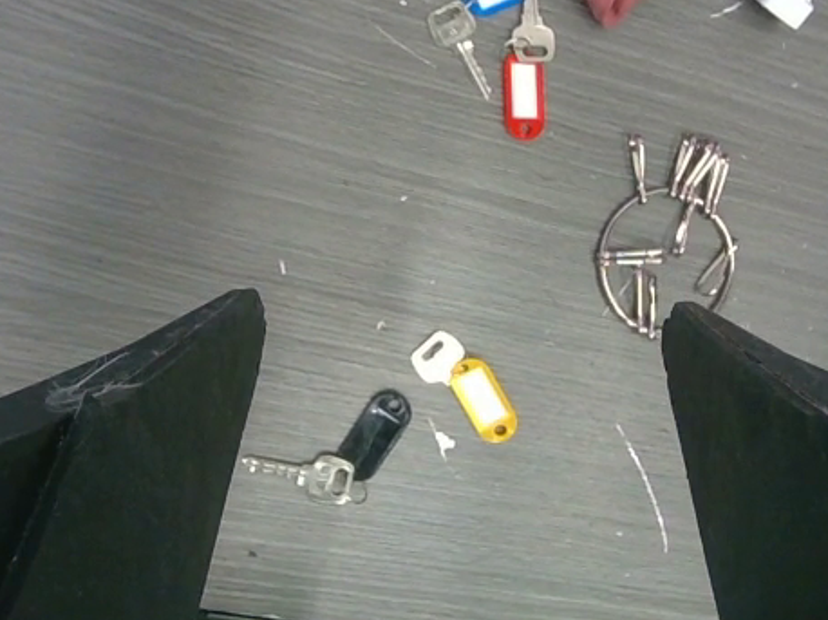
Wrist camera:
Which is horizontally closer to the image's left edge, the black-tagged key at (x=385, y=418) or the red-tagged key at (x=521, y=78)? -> The black-tagged key.
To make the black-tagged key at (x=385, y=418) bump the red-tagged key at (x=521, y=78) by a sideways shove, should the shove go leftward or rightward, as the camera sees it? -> Rightward.
